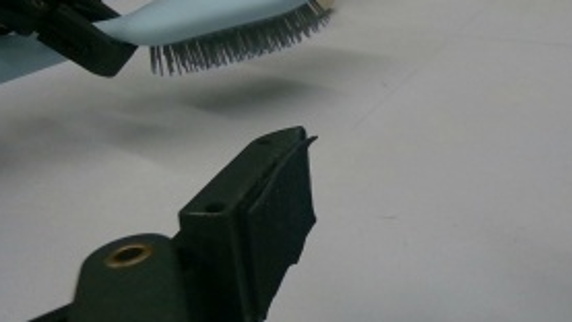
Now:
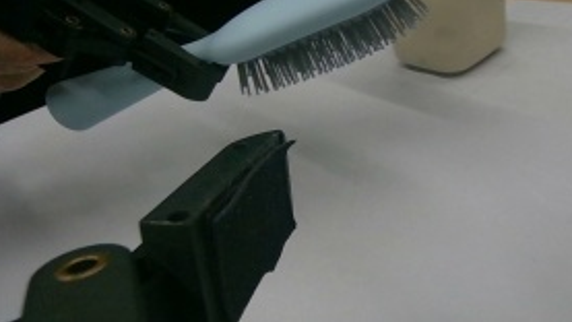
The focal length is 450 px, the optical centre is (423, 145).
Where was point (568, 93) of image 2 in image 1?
[381, 40]
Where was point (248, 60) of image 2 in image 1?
moved
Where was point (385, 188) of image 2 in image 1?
[203, 125]
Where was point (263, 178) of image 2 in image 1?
on the gripper
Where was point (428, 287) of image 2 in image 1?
hidden
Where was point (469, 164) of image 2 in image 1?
[283, 98]
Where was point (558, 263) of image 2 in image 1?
[338, 157]
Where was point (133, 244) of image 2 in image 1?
out of view
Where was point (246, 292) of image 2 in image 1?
on the gripper
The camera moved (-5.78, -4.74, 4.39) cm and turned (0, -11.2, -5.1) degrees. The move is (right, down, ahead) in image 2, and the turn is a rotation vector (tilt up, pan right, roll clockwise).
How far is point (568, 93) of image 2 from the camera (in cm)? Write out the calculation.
Match in image 1: (381, 40)
Lens distortion: small
Without the rotation = (381, 40) rotated by (0, 11.2, 5.1) degrees = (479, 40)
Disparity in x = 479 − 568 = -89 px
Pixels from centre = 479 − 423 = 56 px
Depth = (focal length × move right − pixels from centre × move ahead) ÷ disparity = (450 × (-5.78) − 56 × 4.39) ÷ (-89) = (-2601 − 245.84) ÷ (-89) = -2846.84 ÷ (-89) = 32.0 cm
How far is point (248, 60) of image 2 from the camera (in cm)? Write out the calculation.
Match in image 1: it moved, so can't triangulate
Estimated depth ≈ 22.9 cm
